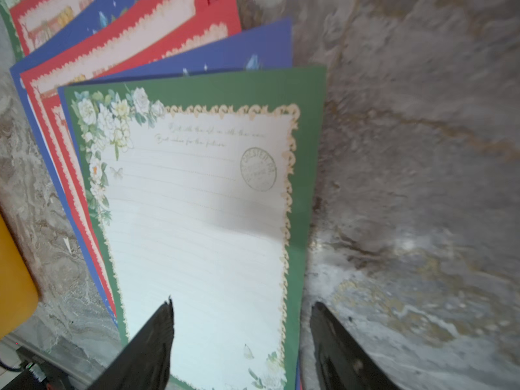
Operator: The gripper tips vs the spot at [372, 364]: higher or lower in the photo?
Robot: The gripper tips are higher in the photo.
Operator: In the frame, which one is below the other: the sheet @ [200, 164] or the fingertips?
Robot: In the frame, the fingertips are below the sheet @ [200, 164].
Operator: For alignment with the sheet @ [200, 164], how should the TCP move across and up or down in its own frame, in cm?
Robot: Move 2.5 cm left and 4.6 cm up.
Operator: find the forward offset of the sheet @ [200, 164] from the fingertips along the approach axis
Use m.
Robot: About 0.054 m, forward only.
